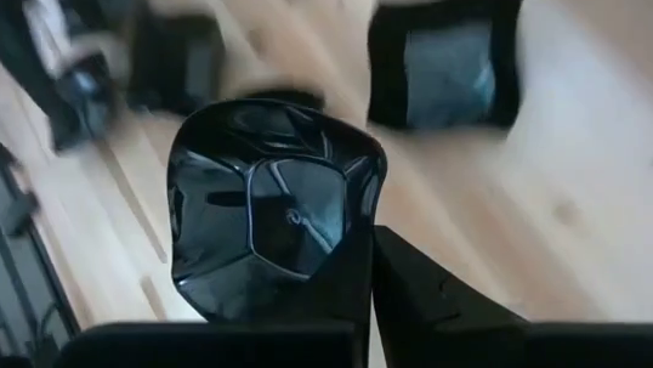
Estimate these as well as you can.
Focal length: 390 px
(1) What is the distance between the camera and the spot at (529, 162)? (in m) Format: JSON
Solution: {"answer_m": 0.238}
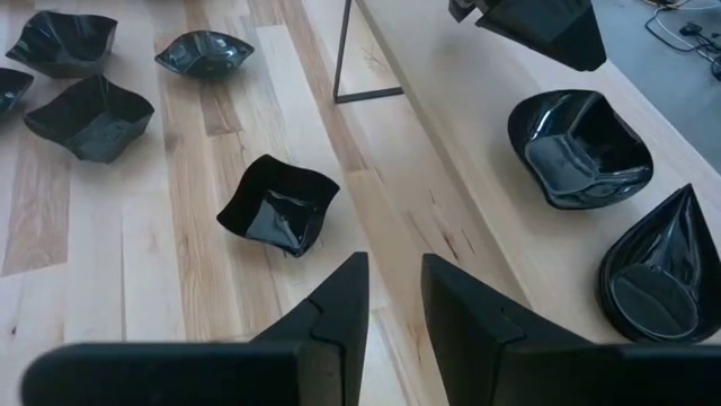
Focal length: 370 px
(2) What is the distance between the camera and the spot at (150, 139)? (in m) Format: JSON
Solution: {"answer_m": 0.390}
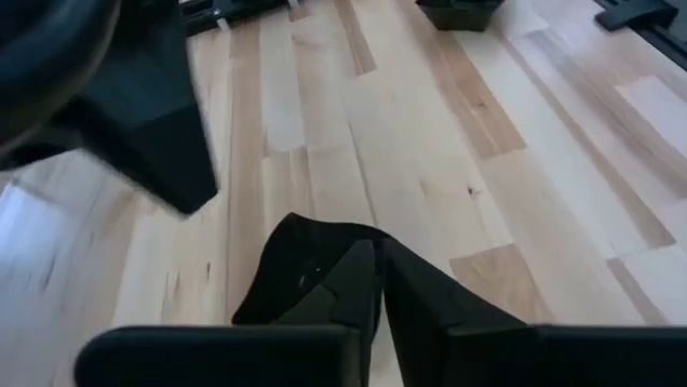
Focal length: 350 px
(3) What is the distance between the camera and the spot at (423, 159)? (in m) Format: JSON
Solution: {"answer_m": 0.290}
